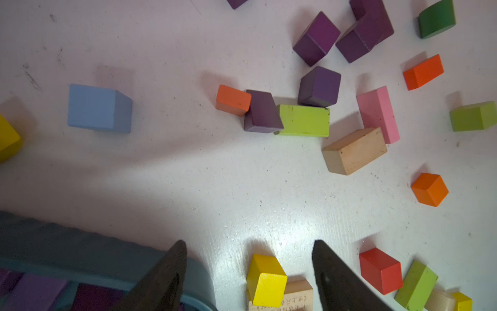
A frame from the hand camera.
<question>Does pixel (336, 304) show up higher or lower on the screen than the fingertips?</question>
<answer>In the photo, pixel (336, 304) appears lower than the fingertips.</answer>
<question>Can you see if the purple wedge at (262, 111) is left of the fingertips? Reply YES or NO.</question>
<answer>NO</answer>
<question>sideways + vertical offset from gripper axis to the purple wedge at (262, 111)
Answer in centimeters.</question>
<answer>It's 1.2 cm to the right and 4.7 cm up.</answer>
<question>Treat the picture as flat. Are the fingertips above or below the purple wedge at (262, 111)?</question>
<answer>The fingertips appear below the purple wedge at (262, 111) in the picture.</answer>
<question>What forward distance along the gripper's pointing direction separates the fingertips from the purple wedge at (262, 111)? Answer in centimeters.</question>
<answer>It's 9.7 cm.</answer>
